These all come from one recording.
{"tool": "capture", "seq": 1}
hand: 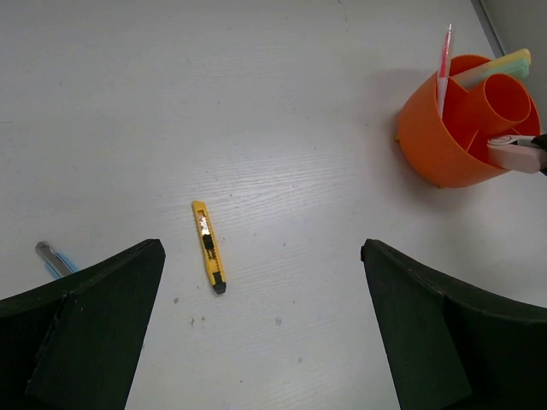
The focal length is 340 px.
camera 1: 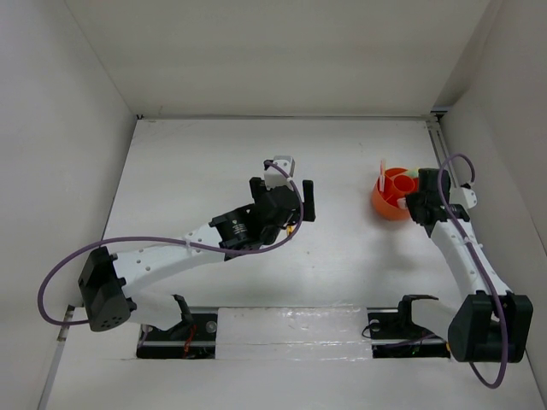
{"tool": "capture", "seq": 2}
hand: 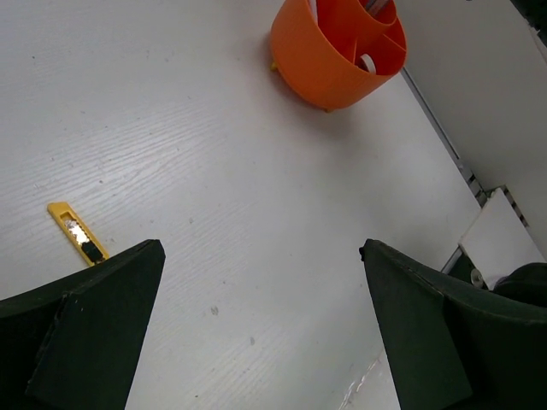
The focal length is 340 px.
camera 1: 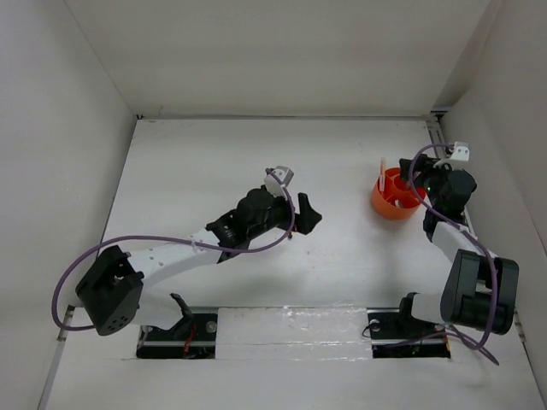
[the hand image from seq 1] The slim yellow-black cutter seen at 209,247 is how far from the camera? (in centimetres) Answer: 35.0 cm, roughly.
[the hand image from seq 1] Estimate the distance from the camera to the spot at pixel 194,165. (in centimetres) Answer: It's about 37.8 cm away.
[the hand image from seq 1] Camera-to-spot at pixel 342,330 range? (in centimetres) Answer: 37.1 cm or so.
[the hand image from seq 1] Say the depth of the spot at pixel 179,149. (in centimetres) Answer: I'd say 37.8 cm.
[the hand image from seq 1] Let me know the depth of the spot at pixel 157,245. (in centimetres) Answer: Looks like 14.6 cm.
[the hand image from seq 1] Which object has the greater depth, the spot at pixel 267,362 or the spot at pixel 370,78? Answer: The spot at pixel 370,78, it's more distant.
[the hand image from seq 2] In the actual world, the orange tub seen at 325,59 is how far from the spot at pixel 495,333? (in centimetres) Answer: I get 32.9 cm.
